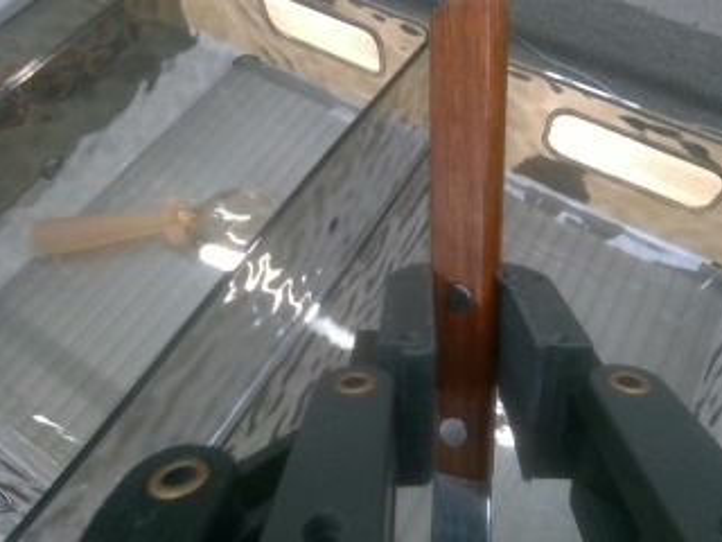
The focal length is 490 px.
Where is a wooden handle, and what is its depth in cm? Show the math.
Pixel: (470, 23)
Endpoints: (432, 240), (499, 240)
Span in the image = 499 - 432 = 67 px
Physical span ≈ 1.2 cm
Depth = focal length × physical span / span in the image = 490 × 1.2 / 67 = 8.8 cm
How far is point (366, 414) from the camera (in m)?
0.062
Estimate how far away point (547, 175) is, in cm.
27.1
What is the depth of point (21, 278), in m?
0.262
